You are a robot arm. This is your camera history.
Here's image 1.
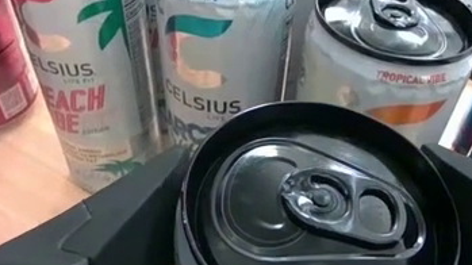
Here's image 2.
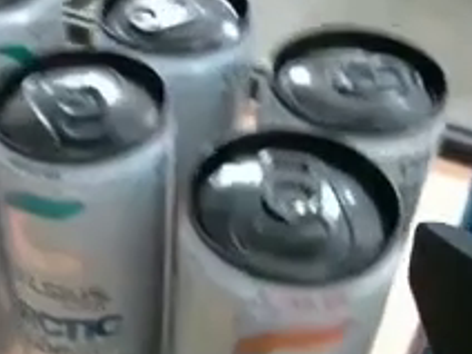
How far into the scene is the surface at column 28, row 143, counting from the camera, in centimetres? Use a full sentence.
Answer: Measured from the camera, the surface at column 28, row 143 is 19.7 cm away.
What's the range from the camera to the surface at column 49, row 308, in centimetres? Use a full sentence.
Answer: The distance from the camera to the surface at column 49, row 308 is 23.0 cm.
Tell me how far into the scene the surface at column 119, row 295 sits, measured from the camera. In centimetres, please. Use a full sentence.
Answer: Measured from the camera, the surface at column 119, row 295 is 23.0 cm away.
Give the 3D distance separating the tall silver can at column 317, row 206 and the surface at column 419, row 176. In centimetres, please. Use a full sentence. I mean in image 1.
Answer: A straight line from the tall silver can at column 317, row 206 to the surface at column 419, row 176 would be 2.6 cm long.
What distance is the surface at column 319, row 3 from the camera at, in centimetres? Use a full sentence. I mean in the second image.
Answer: The estimated depth of the surface at column 319, row 3 from the camera is 228.5 cm.
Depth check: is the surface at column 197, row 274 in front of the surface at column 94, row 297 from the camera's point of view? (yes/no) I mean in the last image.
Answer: yes
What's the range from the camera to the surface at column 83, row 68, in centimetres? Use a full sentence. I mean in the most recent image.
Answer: As far as I can tell, the surface at column 83, row 68 is 22.3 cm from the camera.
